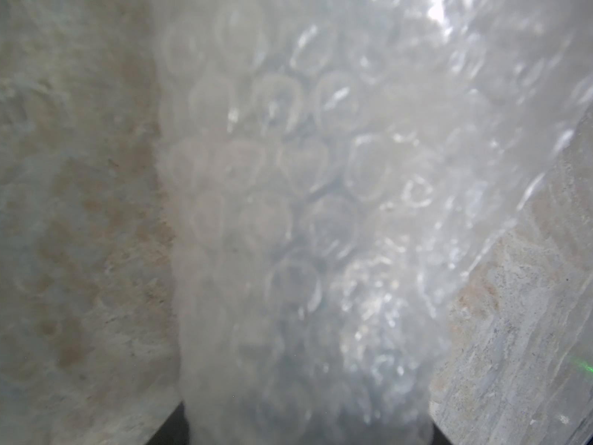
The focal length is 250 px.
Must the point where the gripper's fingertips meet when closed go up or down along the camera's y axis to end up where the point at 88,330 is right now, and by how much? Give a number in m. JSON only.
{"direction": "up", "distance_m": 0.021}

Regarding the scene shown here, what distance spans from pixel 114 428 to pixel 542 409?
0.308 metres

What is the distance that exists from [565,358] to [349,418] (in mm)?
249

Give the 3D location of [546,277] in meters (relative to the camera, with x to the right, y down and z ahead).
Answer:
(0.171, 0.035, 0.165)

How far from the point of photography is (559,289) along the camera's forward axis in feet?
0.571

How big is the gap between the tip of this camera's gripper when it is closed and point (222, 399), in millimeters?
30

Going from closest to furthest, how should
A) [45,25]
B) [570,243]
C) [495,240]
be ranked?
[45,25]
[495,240]
[570,243]

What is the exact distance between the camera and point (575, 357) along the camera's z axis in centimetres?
20.6

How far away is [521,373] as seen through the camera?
0.588 feet

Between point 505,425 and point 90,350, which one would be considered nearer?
point 90,350

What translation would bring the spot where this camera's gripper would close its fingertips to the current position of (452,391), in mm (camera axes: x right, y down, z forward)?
(96, 48, 58)

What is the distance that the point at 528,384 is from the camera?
0.186 meters

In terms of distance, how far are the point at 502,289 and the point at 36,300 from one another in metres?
0.218

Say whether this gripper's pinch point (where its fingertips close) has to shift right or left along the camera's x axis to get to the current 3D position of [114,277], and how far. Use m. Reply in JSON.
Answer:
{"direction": "left", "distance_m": 0.058}

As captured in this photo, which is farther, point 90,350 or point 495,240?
point 495,240

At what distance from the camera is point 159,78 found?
0.072 metres

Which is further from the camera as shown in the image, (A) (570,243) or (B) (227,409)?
(A) (570,243)

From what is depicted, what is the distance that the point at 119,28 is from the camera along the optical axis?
0.067 meters

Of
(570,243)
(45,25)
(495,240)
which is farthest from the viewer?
(570,243)

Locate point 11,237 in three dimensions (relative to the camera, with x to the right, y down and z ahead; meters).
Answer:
(-0.076, 0.004, 0.068)

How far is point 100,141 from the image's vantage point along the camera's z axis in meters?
0.070

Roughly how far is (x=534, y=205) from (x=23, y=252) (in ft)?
0.758

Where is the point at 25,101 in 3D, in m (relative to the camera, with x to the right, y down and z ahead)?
(-0.067, -0.028, 0.064)

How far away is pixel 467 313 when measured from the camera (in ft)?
0.467

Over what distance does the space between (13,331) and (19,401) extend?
2.2 centimetres

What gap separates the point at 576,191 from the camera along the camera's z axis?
0.158 meters

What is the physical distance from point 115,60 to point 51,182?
3.5cm
